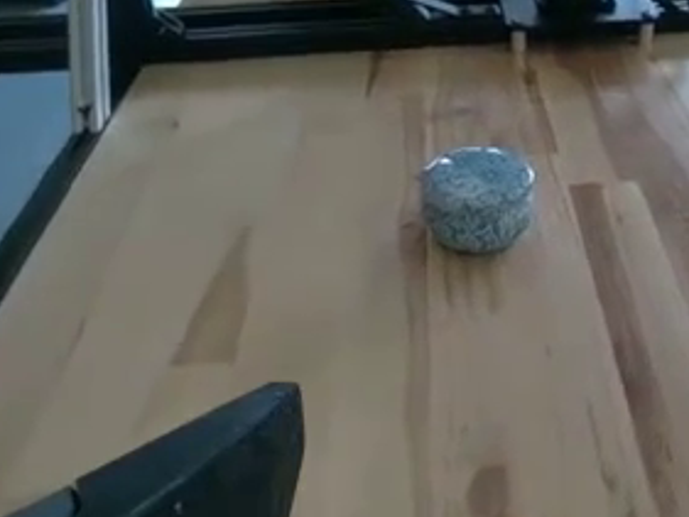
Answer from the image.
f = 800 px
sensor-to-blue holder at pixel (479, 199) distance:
41.6 centimeters
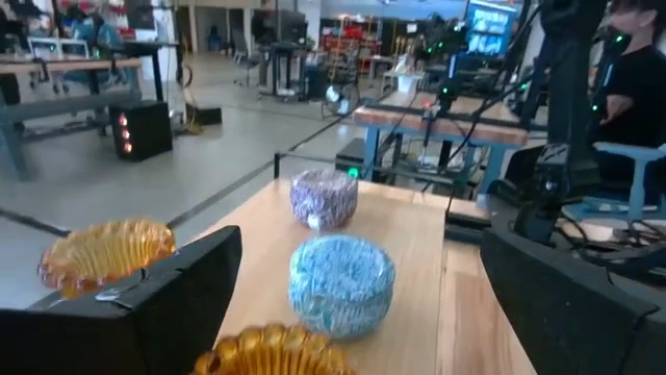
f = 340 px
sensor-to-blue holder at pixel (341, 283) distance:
18.3 centimeters
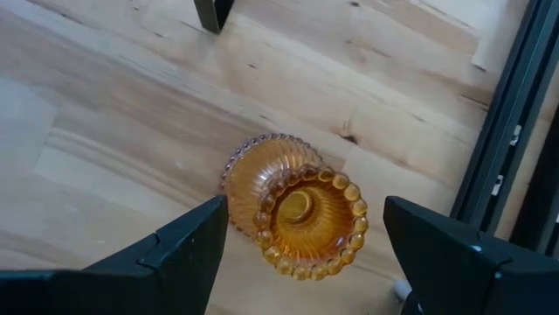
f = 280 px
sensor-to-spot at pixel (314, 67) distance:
18.8 centimeters
